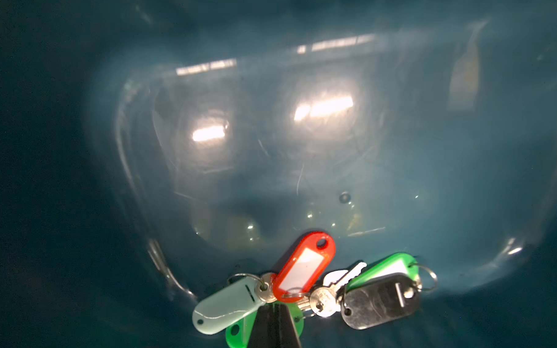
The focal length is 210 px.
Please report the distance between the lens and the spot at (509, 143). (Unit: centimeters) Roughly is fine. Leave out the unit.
11
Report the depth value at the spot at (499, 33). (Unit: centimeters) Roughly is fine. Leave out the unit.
9
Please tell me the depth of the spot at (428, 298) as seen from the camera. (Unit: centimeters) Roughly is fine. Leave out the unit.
13
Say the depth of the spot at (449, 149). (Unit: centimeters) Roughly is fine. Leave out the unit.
11
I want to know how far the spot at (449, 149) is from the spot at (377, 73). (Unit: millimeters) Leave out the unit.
57
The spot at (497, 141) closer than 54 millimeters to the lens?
Nope.
